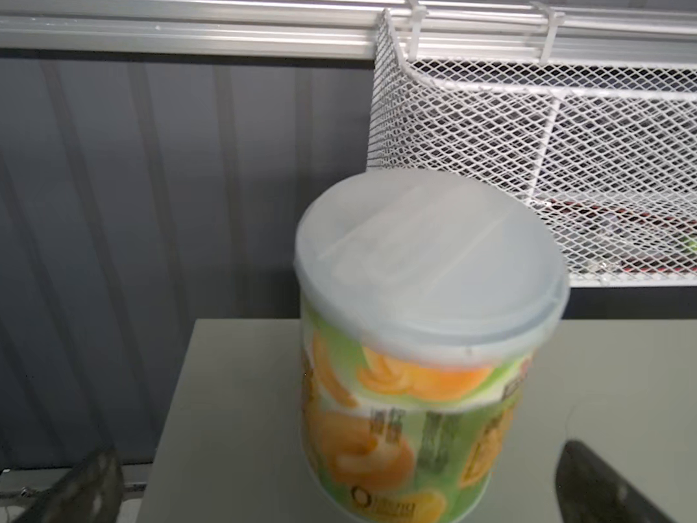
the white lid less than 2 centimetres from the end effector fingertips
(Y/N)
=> N
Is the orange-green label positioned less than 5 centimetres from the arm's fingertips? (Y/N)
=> Y
